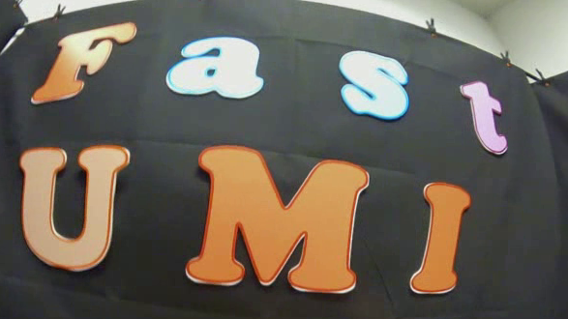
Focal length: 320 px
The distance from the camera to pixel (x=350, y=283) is 82.1 centimetres.
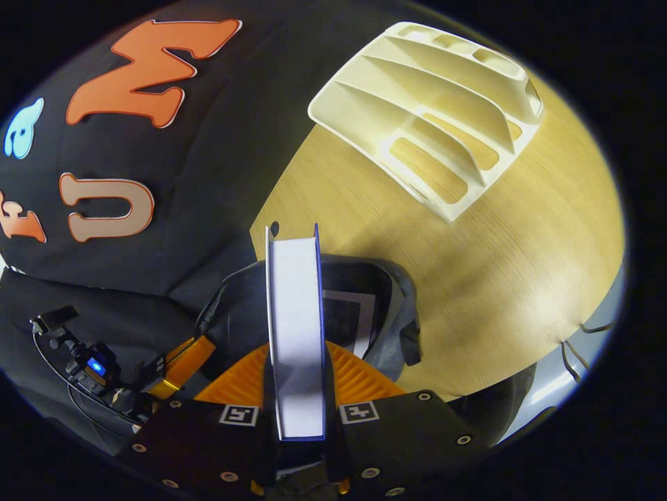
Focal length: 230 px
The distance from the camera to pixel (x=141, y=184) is 38.8 centimetres.
